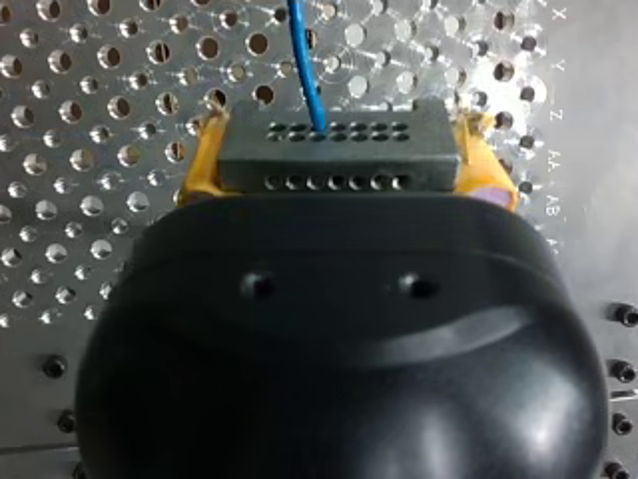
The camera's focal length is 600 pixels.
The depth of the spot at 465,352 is 7 centimetres.
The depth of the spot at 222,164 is 12 centimetres.
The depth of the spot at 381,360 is 7 centimetres.
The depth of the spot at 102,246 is 27 centimetres.
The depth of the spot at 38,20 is 25 centimetres.
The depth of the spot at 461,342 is 7 centimetres.
